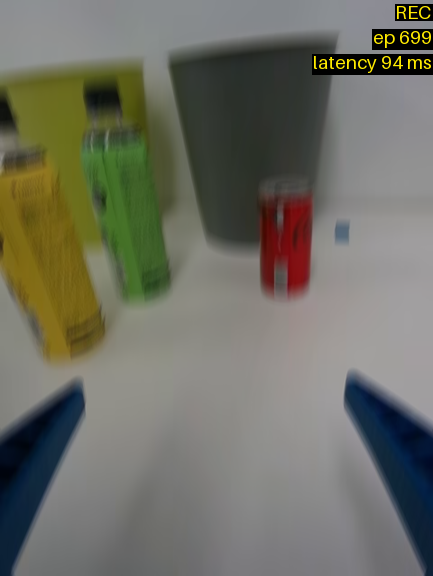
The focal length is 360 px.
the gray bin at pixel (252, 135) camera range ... 39 centimetres.
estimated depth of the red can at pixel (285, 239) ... 33 centimetres.
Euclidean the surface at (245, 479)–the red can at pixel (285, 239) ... 21 centimetres.
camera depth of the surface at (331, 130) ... 52 centimetres.
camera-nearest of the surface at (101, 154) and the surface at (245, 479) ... The surface at (245, 479).
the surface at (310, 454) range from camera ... 21 centimetres.
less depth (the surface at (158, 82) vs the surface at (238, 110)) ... The surface at (238, 110).
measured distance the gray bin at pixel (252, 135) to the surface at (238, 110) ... 3 centimetres.
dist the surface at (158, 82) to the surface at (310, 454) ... 56 centimetres.
